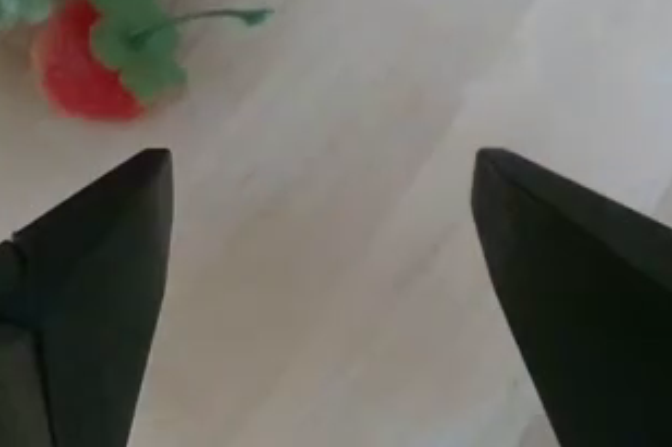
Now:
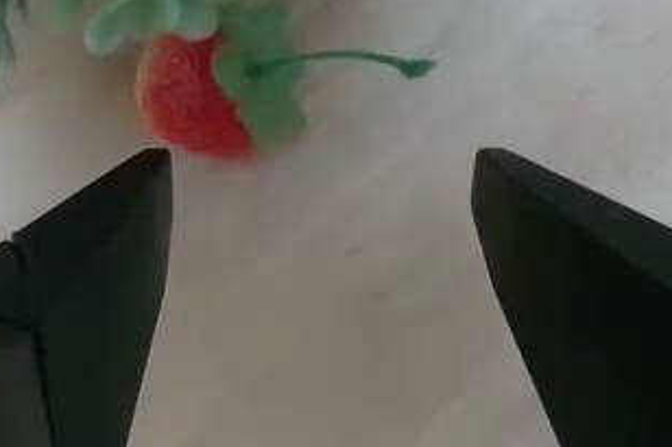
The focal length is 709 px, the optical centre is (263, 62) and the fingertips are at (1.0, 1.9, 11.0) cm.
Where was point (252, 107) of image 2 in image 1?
[134, 73]
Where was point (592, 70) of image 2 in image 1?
out of view
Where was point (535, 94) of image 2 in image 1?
[379, 24]
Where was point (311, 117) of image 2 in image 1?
[190, 75]
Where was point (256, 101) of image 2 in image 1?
[137, 67]
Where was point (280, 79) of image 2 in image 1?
[157, 44]
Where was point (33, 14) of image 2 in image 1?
out of view
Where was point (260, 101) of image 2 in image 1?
[141, 66]
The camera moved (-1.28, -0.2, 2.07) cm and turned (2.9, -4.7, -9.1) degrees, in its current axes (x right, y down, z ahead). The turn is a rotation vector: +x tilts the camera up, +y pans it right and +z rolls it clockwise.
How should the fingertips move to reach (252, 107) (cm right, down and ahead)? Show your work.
Match in image 1: (134, 73)
Lens distortion: small
With the camera's turn undone = (134, 73) rotated by (-2.9, 4.7, 9.1) degrees = (190, 93)
Parallax in x = 190 − 252 = -62 px
Pixels from centre = 190 − 263 = -73 px
Depth = (focal length × move right − pixels from centre × move ahead) / parallax = (709 × (-1.28) − (-73) × 2.07) / (-62) = (-907.52 − (-151.11)) / (-62) = -756.41 / (-62) = 12.2 cm
Right of the camera = (x − centre x) × depth / focal length = (252 − 263) × 12.2 / 709 = -0.2 cm
Down from the camera = (y − centre y) × depth / focal length = (107 − 62) × 12.2 / 709 = 0.8 cm
From the fingertips = (right, down, depth) − fingertips = (-0.2, 0.8, 12.2) − (1.0, 1.9, 11.0) = (-1.2, -1.1, 1.2) cm
Between the fingers? no
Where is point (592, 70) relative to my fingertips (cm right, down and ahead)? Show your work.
Match in image 1: out of view, so can't triangulate
Depth ≈ 13.7 cm
Right of the camera = (x − centre x) × depth / focal length = (592 − 263) × 13.7 / 709 = 6.4 cm
Down from the camera = (y − centre y) × depth / focal length = (70 − 62) × 13.7 / 709 = 0.2 cm
From the fingertips = (right, down, depth) − fingertips = (6.4, 0.2, 13.7) − (1.0, 1.9, 11.0) = (5.4, -1.7, 2.7) cm
Between the fingers? no
